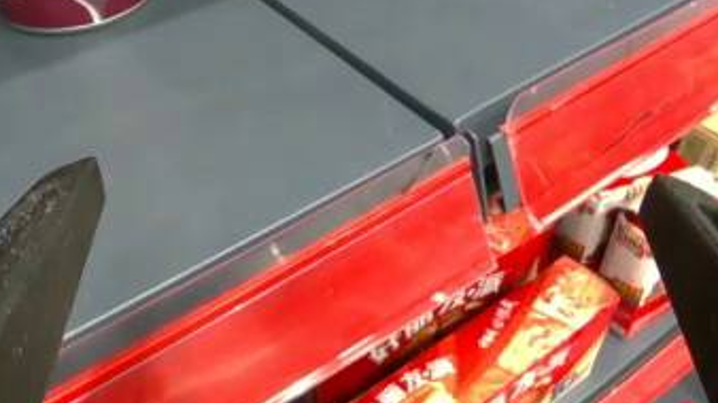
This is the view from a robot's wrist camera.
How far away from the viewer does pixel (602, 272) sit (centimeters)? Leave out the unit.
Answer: 60.2
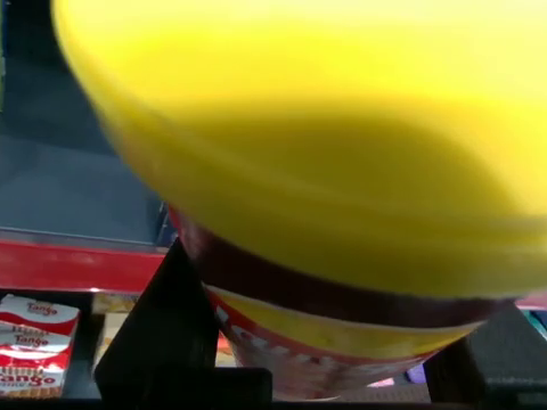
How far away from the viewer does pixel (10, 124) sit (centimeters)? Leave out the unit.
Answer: 35.3
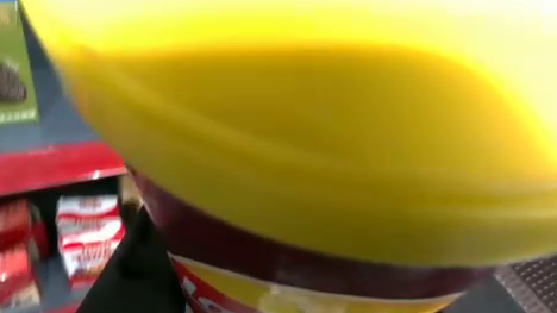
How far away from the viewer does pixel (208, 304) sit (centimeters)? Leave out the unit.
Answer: 7.2
